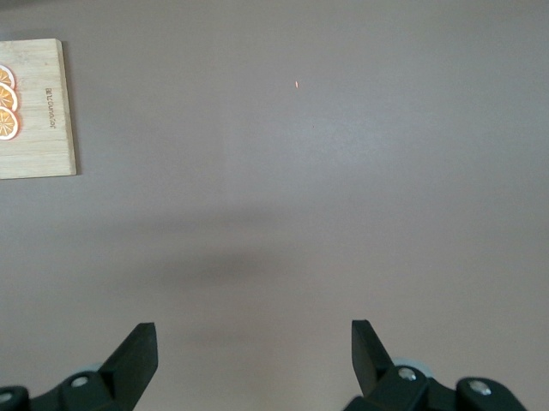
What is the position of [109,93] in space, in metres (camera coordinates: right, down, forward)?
(-0.301, -0.204, 0.593)

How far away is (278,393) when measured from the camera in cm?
65.0

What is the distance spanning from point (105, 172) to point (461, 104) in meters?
0.652

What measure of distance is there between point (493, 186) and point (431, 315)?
0.264 meters

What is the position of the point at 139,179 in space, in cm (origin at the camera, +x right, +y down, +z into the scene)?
(-25.3, -5.1, 60.9)

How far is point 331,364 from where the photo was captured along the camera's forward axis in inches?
25.19

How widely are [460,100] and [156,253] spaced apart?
0.615 metres

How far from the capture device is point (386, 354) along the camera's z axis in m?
0.117

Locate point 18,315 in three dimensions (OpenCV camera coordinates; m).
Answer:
(-0.507, 0.214, 0.646)

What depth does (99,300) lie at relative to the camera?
63.8 centimetres

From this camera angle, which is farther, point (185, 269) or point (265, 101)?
point (185, 269)

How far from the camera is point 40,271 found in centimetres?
63.5

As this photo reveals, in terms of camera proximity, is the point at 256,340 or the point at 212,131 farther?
the point at 256,340

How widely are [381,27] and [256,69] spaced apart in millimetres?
226

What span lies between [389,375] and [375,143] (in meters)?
0.529

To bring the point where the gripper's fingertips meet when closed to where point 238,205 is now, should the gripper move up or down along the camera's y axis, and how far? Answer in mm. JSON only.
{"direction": "up", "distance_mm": 63}

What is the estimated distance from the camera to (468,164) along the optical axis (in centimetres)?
59.0

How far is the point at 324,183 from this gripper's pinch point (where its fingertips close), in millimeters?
459

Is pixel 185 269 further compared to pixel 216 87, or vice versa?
pixel 185 269

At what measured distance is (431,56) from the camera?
57.1 cm

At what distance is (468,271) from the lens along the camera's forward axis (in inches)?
24.08

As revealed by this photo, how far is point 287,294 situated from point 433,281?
10.76 inches

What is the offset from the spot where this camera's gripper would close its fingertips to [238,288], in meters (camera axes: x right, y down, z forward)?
(-0.061, 0.096, 0.464)

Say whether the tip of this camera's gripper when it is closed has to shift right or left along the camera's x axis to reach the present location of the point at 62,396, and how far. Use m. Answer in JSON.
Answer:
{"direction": "left", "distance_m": 0.053}

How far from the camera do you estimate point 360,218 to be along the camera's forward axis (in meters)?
0.606
